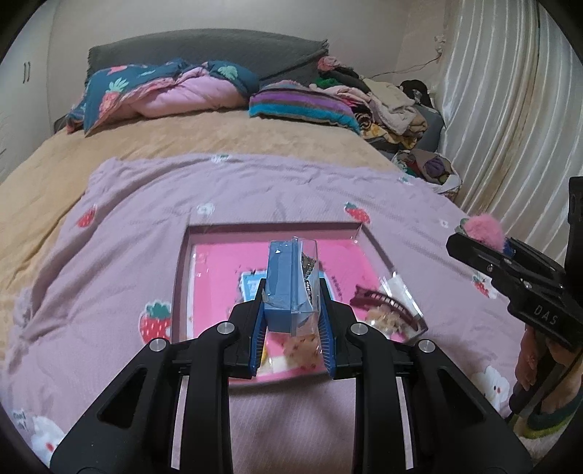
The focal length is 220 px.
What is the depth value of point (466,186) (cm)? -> 132.0 cm, roughly.
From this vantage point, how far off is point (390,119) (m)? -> 1.445 m.
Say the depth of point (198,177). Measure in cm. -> Estimated at 46.1 cm.
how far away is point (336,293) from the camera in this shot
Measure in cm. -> Roughly 30.7 cm.
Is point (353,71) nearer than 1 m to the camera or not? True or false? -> false
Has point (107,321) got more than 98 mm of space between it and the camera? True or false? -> true
